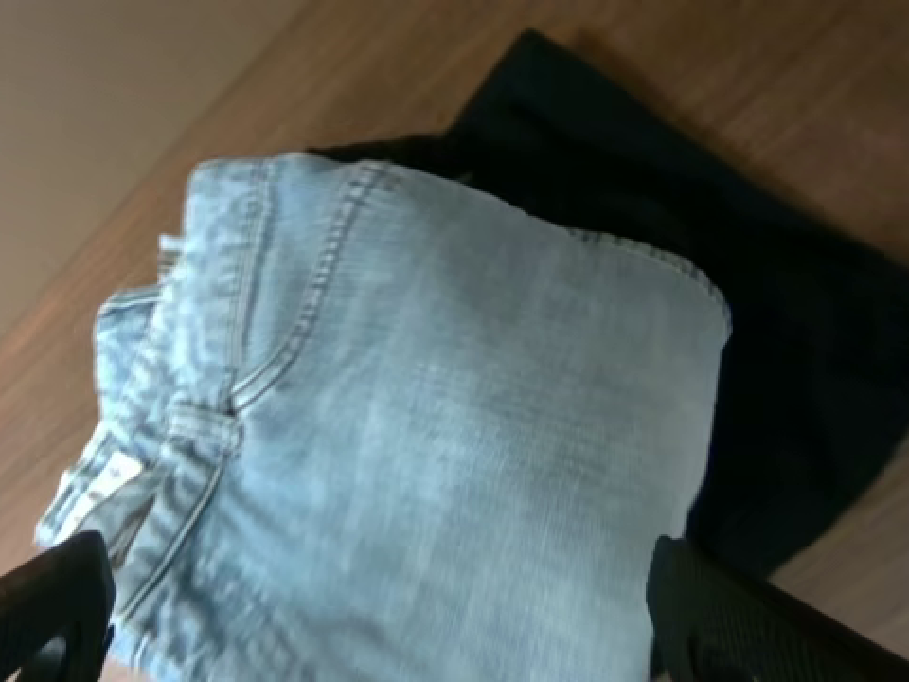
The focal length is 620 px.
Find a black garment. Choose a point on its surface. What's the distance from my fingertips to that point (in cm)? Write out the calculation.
Where the fingertips would meet: at (392, 564), depth ≈ 9.5 cm
Black garment: at (860, 330), depth ≈ 22.4 cm
Forward = object depth - fingertip depth = 22.4 - 9.5 = 12.9 cm
Right of the fingertips ≈ 17.2 cm
Down from the fingertips ≈ -3.8 cm
Distance = sqrt(forward^2 + right^2 + down^2) = sqrt(12.9^2 + 17.2^2 + (-3.8)^2) = 21.8 cm
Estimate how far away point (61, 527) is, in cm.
24.1
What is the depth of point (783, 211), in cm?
24.6
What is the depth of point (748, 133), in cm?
26.0
